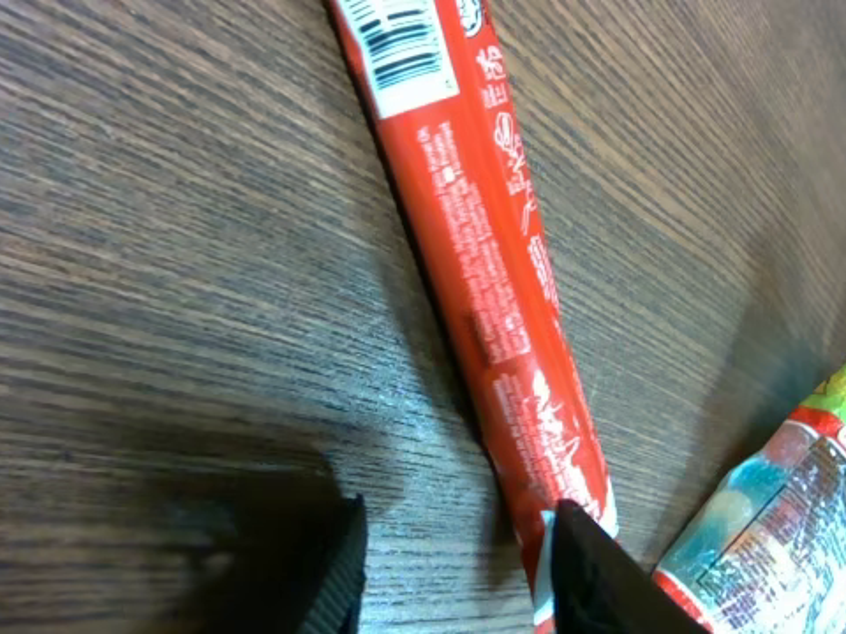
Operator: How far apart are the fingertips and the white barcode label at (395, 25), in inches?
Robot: 3.1 inches.
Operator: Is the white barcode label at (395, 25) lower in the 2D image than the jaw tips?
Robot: No.
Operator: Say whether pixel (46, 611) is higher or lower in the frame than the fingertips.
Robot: Lower.
